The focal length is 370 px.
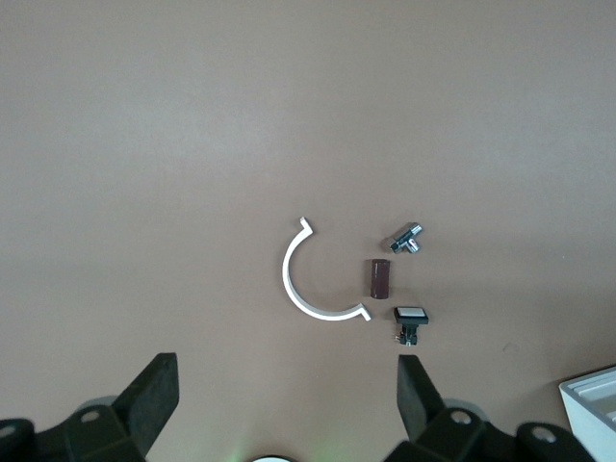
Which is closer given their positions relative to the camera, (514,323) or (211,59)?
(211,59)

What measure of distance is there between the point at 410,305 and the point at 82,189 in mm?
582

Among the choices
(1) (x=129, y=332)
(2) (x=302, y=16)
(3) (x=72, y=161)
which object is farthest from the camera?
(1) (x=129, y=332)

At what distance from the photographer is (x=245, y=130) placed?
59.3 centimetres

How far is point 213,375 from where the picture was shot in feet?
2.16

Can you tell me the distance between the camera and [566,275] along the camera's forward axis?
0.61m

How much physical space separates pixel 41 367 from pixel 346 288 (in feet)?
1.85

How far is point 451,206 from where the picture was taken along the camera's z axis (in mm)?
602

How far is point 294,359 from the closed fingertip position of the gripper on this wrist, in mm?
510

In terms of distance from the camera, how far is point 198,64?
580 millimetres

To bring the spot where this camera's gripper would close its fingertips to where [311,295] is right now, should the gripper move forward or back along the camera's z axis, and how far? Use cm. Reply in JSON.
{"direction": "forward", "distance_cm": 46.7}

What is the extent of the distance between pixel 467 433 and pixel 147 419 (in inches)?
3.95

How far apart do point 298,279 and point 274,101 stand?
0.951 ft

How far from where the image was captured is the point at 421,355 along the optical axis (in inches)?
25.29

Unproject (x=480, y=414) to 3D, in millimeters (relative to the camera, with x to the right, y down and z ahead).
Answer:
(301, 318, 656)

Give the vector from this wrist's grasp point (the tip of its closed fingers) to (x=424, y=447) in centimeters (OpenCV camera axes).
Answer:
(3.8, -1.1, -7.5)

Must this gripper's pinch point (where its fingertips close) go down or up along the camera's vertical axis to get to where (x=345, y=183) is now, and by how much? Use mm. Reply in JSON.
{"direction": "up", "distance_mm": 146}

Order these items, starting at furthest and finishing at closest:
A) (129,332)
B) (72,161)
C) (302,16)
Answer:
(129,332) → (72,161) → (302,16)

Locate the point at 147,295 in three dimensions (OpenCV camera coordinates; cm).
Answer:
(-28.1, 10.3, 63.9)

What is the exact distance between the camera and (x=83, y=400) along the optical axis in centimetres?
67.3

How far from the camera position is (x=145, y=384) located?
0.407 feet

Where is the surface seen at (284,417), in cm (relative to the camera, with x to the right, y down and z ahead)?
(-4.8, 32.7, 66.7)

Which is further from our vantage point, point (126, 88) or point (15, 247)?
point (15, 247)

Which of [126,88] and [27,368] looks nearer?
[126,88]

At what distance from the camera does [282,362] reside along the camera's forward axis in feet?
2.14

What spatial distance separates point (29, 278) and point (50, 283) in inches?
1.48

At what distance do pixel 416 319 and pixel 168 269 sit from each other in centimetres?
41.9
